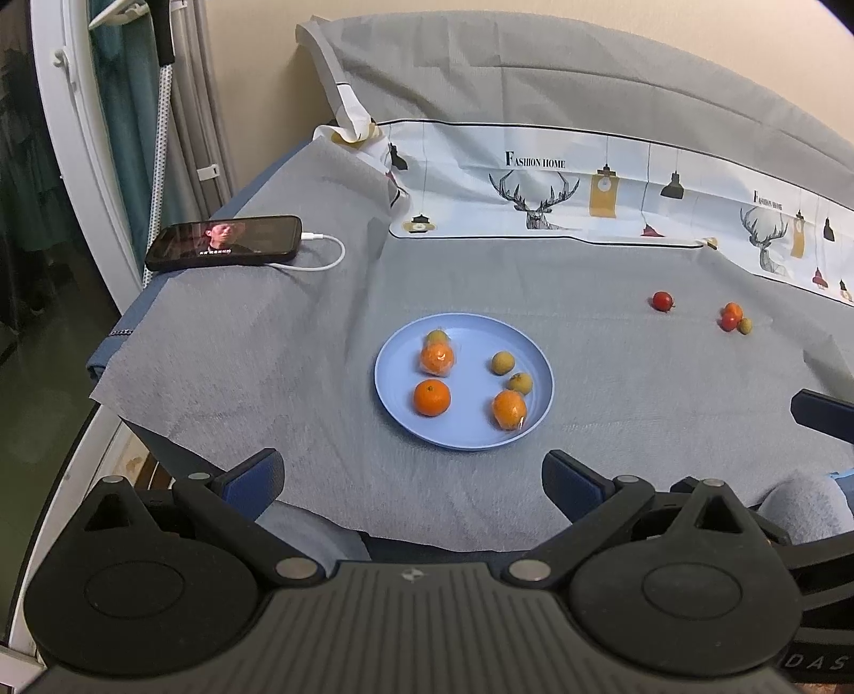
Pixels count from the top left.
Which horizontal direction in the frame leads the bare mandarin to the red cherry tomato located at (662, 301)?
Right
The location of the small green fruit located at (437, 337): how do I move the phone located at (223, 242) there, using the camera's left/right, up/down and forward/back? Give it in millimeters. A rough figure will do.
218 mm right, then 92 mm down, then 114 mm forward
Using the red cherry tomato located at (662, 301) as the baseline, is the phone closer to the camera or farther from it?
Closer
With the gripper camera view in mind, would the bare mandarin be narrower than 74 mm? Yes or no?
Yes
If the blue plate located at (395, 405) stays put, which way does the phone go to reach it, right or left?
Right
If the bare mandarin were slid to the phone, which way would it move in the image, down or up?
Up
